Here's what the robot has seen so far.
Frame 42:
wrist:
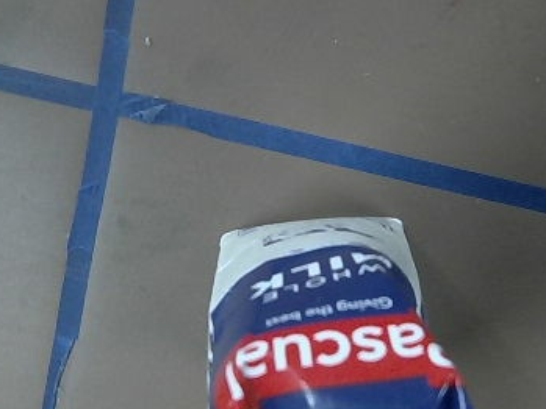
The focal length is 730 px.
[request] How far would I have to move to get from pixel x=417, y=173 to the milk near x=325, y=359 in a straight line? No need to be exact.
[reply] 166 mm
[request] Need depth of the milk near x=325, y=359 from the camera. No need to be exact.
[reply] 134 mm
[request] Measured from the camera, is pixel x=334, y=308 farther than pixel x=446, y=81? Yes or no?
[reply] No
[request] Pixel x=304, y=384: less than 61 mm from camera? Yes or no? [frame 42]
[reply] No
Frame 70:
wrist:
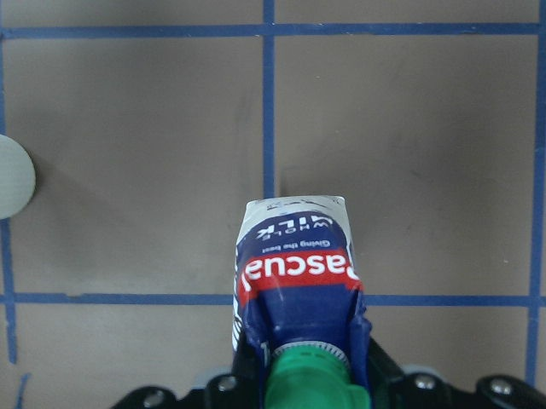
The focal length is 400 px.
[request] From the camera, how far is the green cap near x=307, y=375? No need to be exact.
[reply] 126 mm
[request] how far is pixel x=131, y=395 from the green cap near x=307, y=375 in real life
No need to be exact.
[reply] 53 mm
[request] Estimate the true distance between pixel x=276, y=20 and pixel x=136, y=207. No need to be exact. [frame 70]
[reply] 202 mm
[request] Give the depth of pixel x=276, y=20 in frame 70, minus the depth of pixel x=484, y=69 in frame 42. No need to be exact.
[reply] 54 mm
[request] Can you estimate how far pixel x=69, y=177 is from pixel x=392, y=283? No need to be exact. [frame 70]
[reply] 301 mm
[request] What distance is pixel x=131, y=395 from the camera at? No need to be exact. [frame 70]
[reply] 105 mm
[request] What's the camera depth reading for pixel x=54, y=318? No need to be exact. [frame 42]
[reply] 303 mm
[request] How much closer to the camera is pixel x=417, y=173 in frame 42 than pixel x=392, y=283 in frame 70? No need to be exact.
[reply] 58 mm
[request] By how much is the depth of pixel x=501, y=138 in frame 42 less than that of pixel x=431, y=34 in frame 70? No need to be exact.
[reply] 43 mm
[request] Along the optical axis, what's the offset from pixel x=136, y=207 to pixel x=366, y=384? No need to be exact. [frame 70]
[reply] -220 mm
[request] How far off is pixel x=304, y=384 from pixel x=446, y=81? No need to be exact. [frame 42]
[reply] 181 mm
